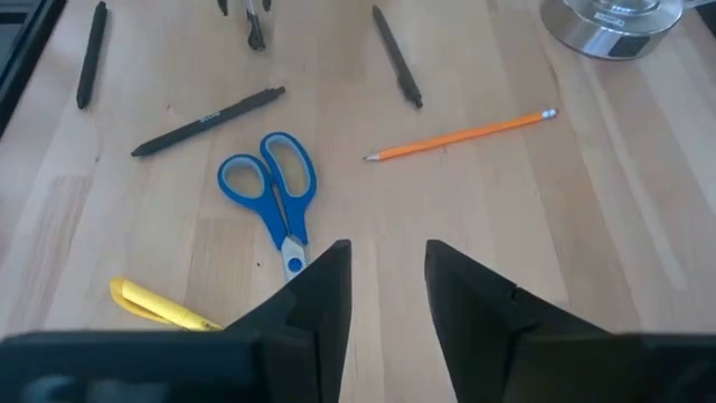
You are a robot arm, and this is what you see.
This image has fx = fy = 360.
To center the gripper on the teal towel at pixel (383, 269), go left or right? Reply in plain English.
I don't see any teal towel in this image.

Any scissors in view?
Yes.

